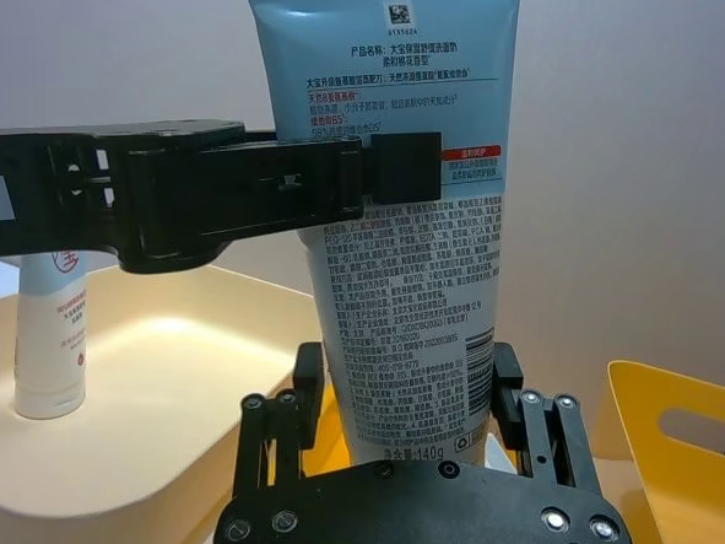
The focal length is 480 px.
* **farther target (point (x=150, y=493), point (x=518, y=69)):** Point (x=518, y=69).
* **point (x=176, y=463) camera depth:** 37.4 cm.
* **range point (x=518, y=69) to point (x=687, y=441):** 38.5 cm.
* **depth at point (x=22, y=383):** 37.9 cm.
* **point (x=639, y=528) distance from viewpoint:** 24.7 cm.
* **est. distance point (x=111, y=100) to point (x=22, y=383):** 34.3 cm.
